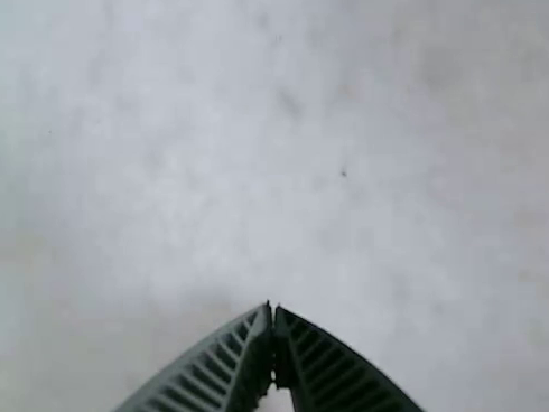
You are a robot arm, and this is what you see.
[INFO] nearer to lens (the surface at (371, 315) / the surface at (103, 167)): surface at (371, 315)
